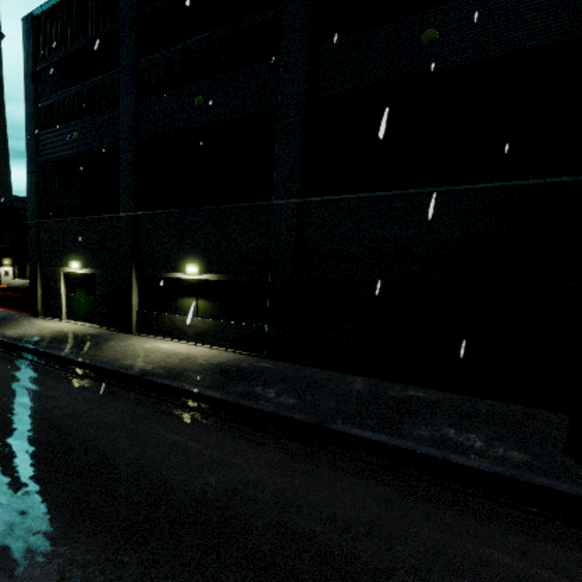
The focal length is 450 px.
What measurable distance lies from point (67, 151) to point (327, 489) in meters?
21.3

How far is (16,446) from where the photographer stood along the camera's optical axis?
6376mm

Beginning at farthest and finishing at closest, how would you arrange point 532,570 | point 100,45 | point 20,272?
point 20,272 → point 100,45 → point 532,570

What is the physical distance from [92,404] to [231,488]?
183 inches

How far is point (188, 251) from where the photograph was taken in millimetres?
17094

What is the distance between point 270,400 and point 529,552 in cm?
656

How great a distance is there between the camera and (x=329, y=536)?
478 centimetres

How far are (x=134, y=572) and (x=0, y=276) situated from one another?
59676 millimetres

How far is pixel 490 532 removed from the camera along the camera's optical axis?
5251mm

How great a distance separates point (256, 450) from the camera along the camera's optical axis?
280 inches

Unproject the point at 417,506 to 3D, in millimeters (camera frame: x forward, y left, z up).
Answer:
(5719, -1614, -2828)

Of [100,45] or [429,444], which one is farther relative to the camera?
[100,45]

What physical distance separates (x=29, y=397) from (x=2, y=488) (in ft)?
14.4

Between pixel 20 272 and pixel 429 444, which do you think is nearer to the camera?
pixel 429 444

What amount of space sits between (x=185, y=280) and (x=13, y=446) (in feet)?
37.2

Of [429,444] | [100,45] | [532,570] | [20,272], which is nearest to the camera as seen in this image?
[532,570]

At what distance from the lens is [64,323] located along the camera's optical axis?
2091 centimetres

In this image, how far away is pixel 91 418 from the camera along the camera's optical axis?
7.96m

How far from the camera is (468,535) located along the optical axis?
513 cm

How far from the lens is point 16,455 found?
19.8 feet

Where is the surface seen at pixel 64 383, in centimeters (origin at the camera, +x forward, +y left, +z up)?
(1031, 566, -234)

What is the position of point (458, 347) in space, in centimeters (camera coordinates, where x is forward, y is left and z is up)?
(1202, -424, -157)
